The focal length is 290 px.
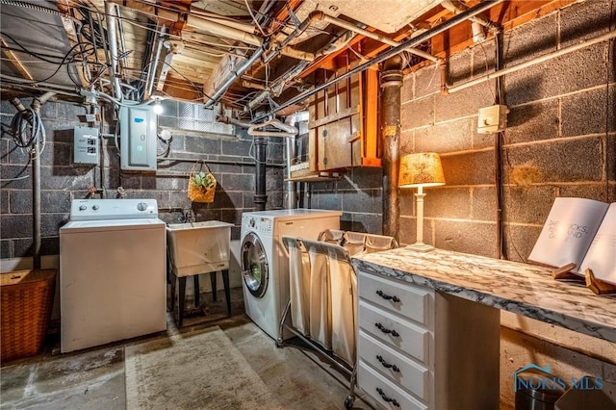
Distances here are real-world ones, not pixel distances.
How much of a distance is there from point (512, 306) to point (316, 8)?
1604mm

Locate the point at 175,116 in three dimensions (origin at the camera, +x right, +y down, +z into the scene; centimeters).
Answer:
(-160, -106, 347)

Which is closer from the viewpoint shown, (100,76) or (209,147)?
(100,76)

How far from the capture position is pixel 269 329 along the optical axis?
8.42 feet

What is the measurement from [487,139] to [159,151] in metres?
3.27

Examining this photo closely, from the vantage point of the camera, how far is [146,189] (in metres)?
3.30

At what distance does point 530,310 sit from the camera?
3.00ft

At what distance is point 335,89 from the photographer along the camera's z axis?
2.59 metres

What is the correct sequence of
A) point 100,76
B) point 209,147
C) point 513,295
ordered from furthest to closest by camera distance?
point 209,147, point 100,76, point 513,295

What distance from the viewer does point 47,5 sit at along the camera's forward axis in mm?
1565

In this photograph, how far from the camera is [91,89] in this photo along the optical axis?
2.69 m

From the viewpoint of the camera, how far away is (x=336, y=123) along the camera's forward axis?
8.43 ft

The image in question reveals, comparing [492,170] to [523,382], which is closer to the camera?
[523,382]

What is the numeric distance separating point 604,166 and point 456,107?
85cm

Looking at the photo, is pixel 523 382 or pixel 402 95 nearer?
pixel 523 382

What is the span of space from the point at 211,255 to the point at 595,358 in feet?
9.32

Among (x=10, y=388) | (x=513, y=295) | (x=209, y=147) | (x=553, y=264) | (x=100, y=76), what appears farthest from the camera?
(x=209, y=147)

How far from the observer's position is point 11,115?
8.81ft

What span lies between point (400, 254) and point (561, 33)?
54.6 inches

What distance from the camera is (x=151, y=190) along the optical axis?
10.9ft

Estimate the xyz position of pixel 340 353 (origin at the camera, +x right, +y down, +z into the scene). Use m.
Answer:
(0.21, 0.98, 1.90)

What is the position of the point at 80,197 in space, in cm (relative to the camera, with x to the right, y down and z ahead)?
(-233, -7, 295)

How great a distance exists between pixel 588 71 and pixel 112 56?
9.15 ft
